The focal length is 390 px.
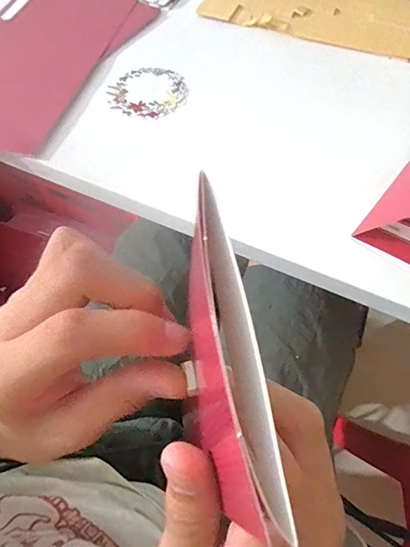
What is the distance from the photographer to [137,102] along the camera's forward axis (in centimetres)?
35.9

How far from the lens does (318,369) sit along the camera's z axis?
1.069 feet

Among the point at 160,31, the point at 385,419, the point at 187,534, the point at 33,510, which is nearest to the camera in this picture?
the point at 187,534

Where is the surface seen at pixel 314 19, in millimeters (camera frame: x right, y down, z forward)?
(118, -274, 415)

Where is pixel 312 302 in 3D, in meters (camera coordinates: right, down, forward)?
(0.093, 0.025, 0.338)

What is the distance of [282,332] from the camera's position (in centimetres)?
32.9

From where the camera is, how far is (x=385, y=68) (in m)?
0.372

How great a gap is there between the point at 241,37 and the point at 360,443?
22.20 inches

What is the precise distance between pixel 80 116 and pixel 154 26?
0.515ft

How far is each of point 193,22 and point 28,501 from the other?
464mm

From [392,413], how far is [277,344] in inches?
20.50

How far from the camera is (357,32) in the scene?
1.319ft

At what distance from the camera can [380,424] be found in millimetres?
702

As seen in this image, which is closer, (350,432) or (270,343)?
(270,343)

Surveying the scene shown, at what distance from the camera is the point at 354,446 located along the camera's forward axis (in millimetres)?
590

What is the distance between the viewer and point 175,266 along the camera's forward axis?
1.193 feet

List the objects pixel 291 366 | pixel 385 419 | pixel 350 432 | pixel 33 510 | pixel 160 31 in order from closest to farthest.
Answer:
pixel 33 510
pixel 291 366
pixel 160 31
pixel 350 432
pixel 385 419

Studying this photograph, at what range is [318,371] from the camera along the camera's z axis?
12.82 inches

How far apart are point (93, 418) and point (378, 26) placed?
46.2cm

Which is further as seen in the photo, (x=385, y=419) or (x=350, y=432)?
(x=385, y=419)

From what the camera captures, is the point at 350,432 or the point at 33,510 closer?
the point at 33,510

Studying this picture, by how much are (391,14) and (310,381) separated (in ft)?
1.285

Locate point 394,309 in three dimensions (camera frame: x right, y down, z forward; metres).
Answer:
(0.125, 0.024, 0.258)
